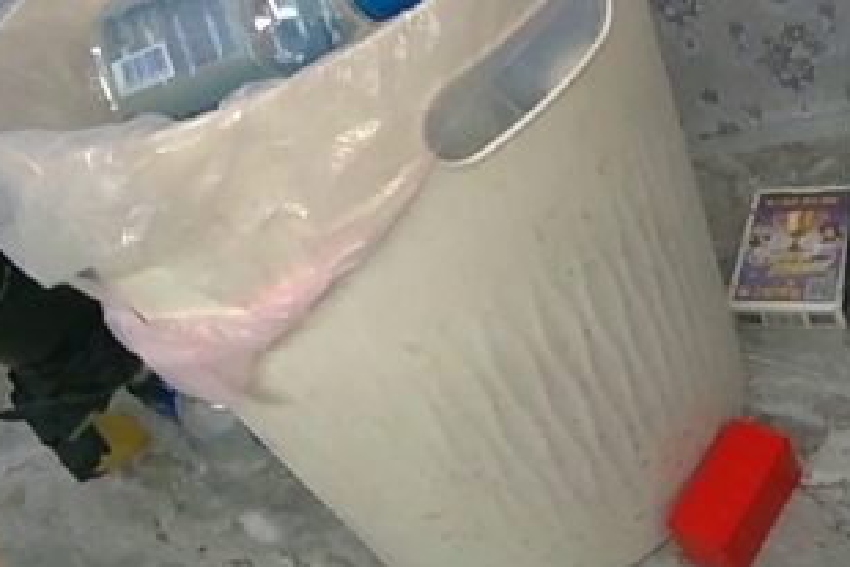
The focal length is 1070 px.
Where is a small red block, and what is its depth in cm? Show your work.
Location: (730, 508)
Opposite edges: (697, 563), (774, 430)
Apparent size = sqrt((774 - 697)^2 + (563 - 430)^2) = 154 px
Real size: about 6.6 cm
Distance from the camera = focal length * real size / apparent size = 1070 * 6.6 / 154 = 45.9 cm
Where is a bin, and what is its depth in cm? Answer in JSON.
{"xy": [503, 393], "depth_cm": 39.2}
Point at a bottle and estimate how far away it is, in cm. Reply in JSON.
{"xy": [242, 17], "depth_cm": 42.0}
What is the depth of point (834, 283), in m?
0.54
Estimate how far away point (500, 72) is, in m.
0.33
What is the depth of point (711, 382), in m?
0.48
